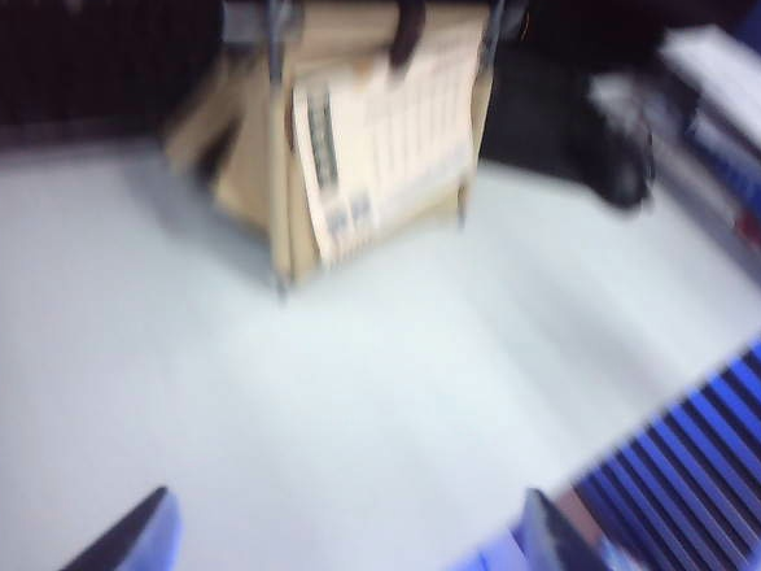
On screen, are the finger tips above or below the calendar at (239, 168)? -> below
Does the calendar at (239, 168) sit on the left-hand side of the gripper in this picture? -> yes
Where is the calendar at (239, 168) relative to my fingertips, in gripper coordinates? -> 84 millimeters left, then 32 millimeters down, then 240 millimeters forward
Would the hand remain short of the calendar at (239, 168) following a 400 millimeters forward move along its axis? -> no
